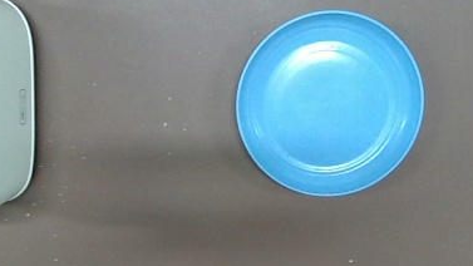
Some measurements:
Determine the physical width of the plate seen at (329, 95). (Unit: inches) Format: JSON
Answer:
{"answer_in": 7.8}
